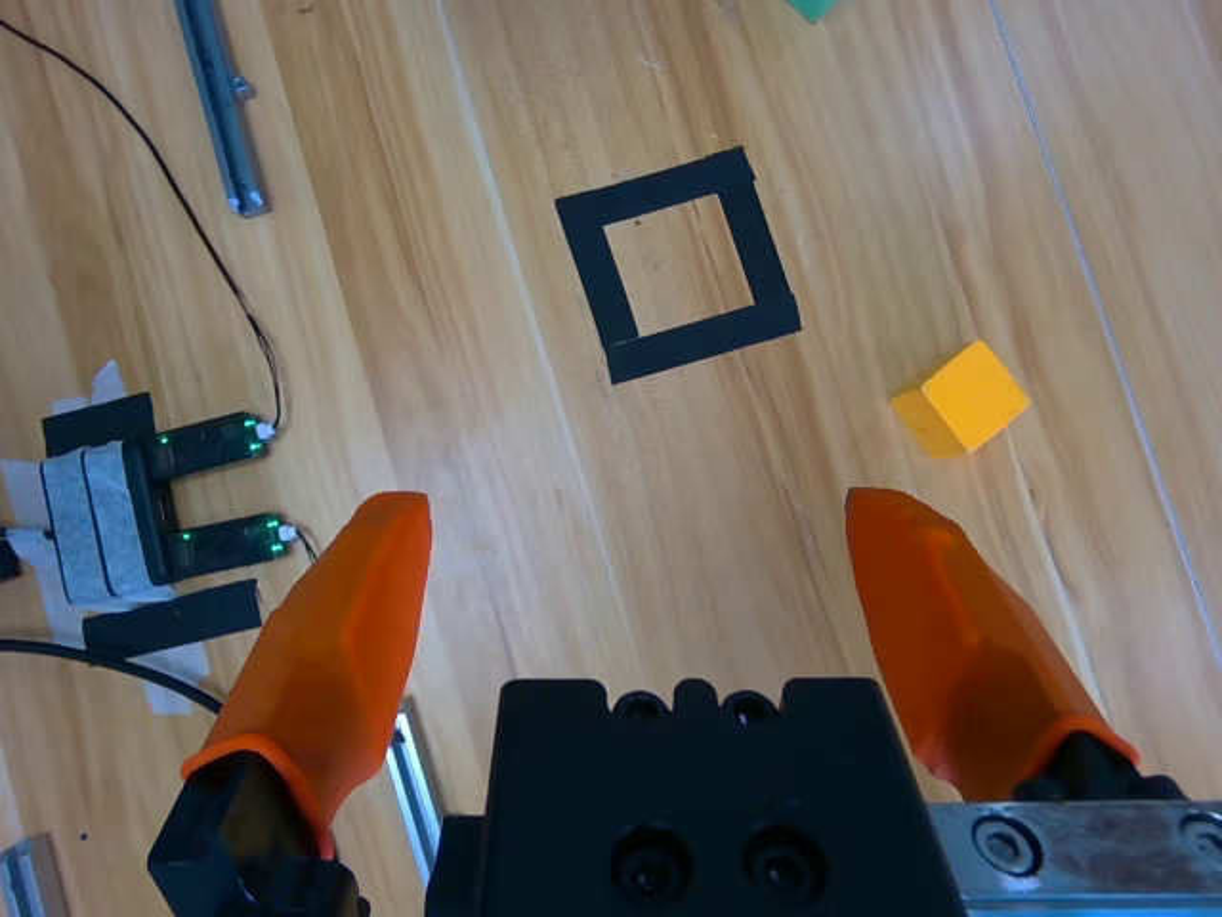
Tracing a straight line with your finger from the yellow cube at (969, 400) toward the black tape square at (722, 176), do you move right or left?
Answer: left
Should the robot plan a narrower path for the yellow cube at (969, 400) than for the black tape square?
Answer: yes
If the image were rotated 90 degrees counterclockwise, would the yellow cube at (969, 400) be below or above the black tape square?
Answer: above
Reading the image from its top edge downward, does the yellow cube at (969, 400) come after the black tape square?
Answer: yes
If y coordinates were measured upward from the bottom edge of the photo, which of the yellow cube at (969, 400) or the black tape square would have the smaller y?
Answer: the yellow cube
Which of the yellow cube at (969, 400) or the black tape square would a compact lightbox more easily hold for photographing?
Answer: the yellow cube
